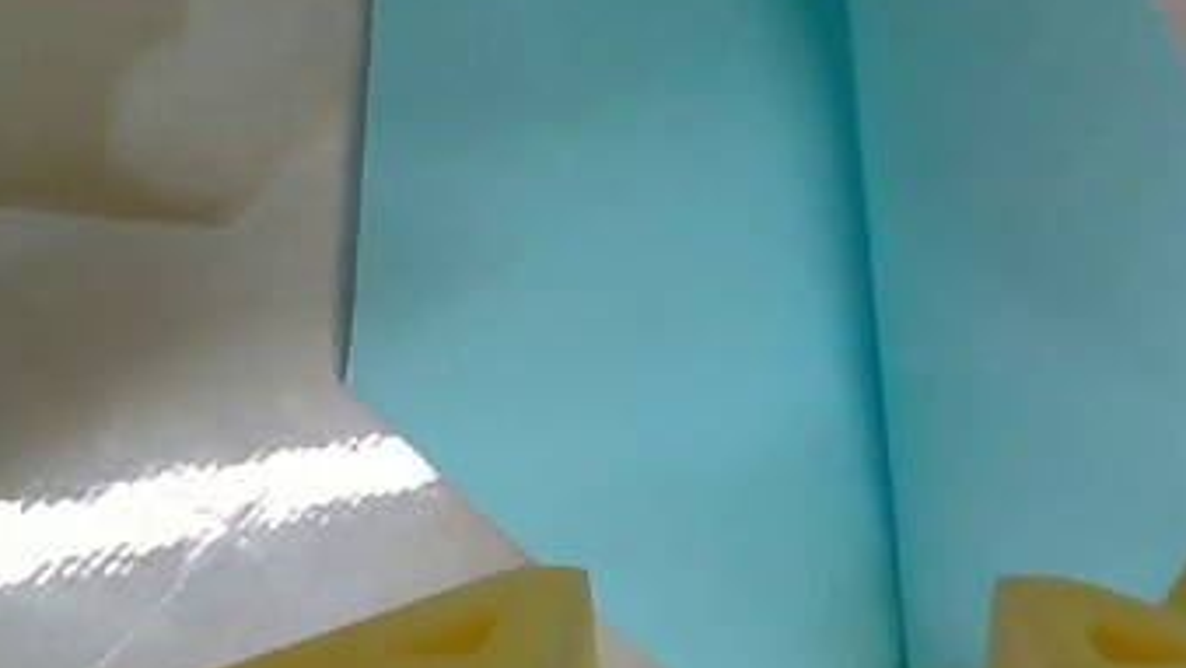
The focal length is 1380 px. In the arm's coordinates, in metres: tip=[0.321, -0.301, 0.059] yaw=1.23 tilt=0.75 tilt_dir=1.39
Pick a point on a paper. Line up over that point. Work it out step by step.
Paper: pixel (823, 271)
Where the gripper would land: (469, 393)
Gap right in the picture: about 0.040 m
Gap up in the picture: about 0.001 m
Picture right, in the arm's axes = (cos(yaw), sin(yaw)) = (cos(1.23), sin(1.23)) = (0.334, 0.942)
Picture up, in the arm's axes = (-sin(yaw), cos(yaw)) = (-0.942, 0.334)
Move = gap right * picture right + gap up * picture up = 0.040 * (0.334, 0.942) + 0.001 * (-0.942, 0.334) = (0.012, 0.038) m
New position = tip + move = (0.321, -0.301) + (0.012, 0.038) = (0.333, -0.263) m
Length of the move = sqrt(0.012^2 + 0.038^2) = 0.040 m
Already lined up (within 0.02 m)? 0.040 >= 0.02, so no
